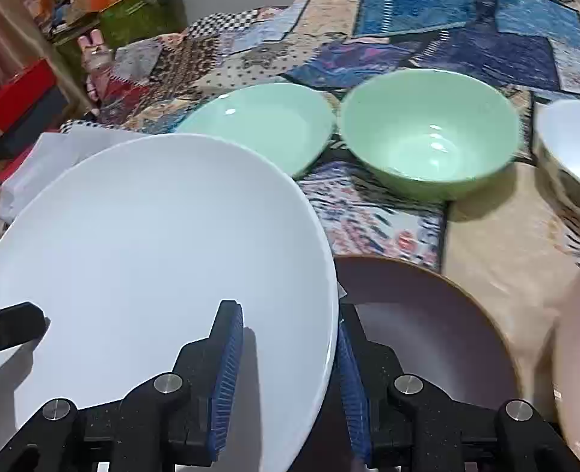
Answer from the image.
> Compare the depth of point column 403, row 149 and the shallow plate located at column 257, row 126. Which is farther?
the shallow plate located at column 257, row 126
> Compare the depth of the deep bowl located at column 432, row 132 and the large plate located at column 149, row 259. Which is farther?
the deep bowl
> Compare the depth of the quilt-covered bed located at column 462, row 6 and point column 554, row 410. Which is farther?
the quilt-covered bed located at column 462, row 6
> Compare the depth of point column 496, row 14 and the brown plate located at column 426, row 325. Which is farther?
point column 496, row 14
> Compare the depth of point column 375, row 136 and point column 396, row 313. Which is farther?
point column 375, row 136
